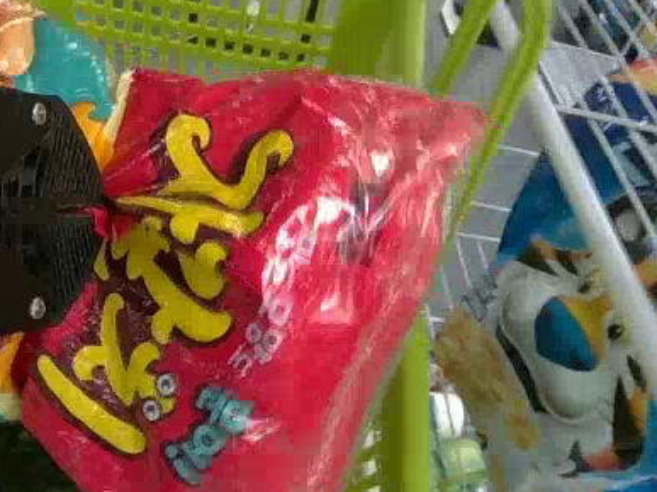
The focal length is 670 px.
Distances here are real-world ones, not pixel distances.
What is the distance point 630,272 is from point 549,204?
0.248 meters

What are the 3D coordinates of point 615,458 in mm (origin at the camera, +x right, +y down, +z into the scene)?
(177, 132, 420)

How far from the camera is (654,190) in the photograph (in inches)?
16.83

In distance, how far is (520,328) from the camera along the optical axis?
0.484 metres

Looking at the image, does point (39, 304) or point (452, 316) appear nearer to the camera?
point (39, 304)

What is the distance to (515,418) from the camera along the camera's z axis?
48.0 centimetres

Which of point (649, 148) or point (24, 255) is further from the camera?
point (649, 148)

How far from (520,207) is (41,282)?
1.431 ft

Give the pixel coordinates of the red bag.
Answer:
(306, 280)

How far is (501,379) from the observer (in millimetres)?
493

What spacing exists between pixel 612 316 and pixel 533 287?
65 millimetres

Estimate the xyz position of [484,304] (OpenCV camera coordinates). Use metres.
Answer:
(0.121, 0.045, 0.522)

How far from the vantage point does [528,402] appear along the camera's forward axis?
47.0 cm

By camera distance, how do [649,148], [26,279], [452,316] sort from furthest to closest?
1. [452,316]
2. [649,148]
3. [26,279]

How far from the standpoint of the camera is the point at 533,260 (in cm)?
49.1

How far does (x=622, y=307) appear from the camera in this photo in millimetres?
248

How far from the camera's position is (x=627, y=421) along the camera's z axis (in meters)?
0.412

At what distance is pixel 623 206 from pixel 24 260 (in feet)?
1.290
